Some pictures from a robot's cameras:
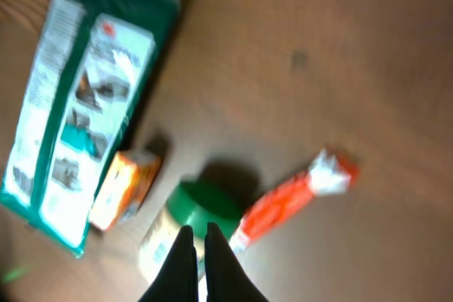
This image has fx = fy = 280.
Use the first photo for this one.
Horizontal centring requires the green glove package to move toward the right.
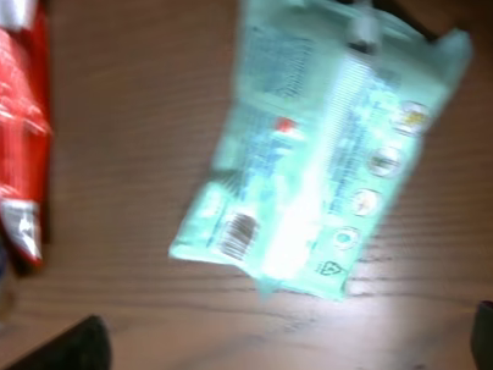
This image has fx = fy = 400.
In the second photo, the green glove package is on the right.
